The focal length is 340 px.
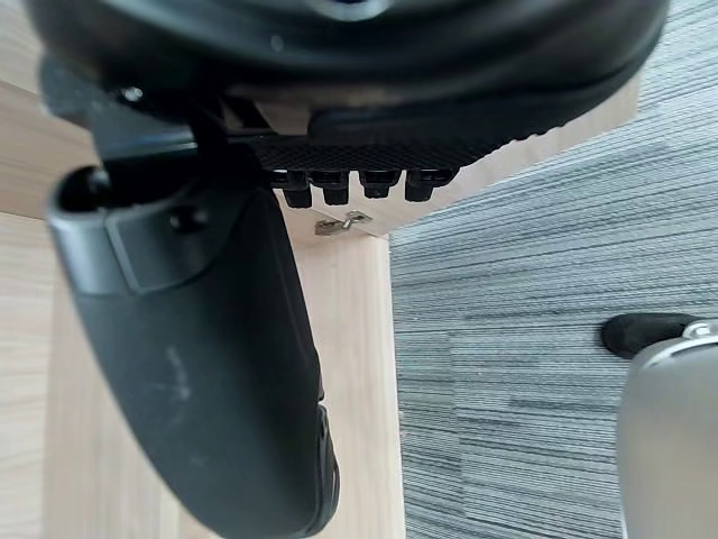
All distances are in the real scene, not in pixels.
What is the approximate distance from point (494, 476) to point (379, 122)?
2.205ft

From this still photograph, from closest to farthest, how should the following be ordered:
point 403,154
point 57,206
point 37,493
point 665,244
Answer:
point 57,206
point 403,154
point 37,493
point 665,244

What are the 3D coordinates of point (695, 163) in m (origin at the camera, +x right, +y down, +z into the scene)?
(0.481, -0.160, 0.485)

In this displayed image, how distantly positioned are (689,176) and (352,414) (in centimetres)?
62.6

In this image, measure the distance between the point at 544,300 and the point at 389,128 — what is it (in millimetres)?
591

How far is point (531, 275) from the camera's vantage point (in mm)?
585

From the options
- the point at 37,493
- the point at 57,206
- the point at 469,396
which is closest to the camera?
the point at 57,206

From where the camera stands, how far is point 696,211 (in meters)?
0.48

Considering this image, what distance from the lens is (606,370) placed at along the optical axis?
51.1 centimetres

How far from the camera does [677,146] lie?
1.640 feet

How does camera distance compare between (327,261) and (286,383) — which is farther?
(327,261)

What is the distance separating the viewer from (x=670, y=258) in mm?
486

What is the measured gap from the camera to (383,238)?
27.05 inches

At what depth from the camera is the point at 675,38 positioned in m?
0.52

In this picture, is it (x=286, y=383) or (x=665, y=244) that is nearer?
(x=286, y=383)

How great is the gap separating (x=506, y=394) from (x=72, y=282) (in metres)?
0.64

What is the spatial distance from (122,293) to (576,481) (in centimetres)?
66.5

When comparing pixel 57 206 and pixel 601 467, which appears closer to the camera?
pixel 57 206

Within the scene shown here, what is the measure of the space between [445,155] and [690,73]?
0.70 m

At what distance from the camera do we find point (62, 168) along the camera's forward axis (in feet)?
1.14

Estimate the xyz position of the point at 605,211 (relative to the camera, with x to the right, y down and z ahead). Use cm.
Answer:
(38.3, -9.8, 53.8)

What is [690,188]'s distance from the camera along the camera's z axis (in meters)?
0.48

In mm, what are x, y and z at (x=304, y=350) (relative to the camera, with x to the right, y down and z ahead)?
(-12, 16, 69)
